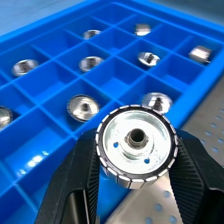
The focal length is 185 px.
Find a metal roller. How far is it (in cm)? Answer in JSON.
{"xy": [136, 146], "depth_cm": 8.1}
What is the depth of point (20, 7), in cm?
44.0
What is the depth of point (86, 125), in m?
0.180
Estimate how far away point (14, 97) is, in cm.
21.3
